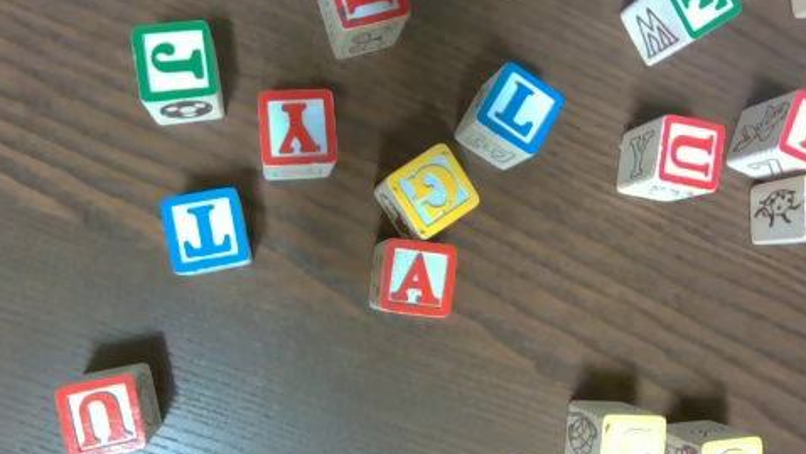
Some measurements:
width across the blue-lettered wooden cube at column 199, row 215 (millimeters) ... 31
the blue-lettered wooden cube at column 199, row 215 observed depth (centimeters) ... 21.5
